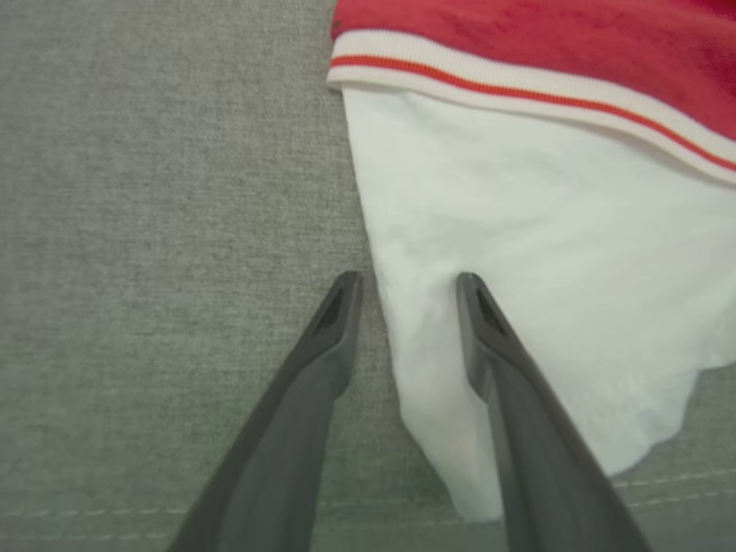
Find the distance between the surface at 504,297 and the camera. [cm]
10.0 cm.
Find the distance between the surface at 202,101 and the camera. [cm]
10.6 cm.
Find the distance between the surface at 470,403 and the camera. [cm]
9.4 cm.
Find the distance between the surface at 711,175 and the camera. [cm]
10.1 cm.
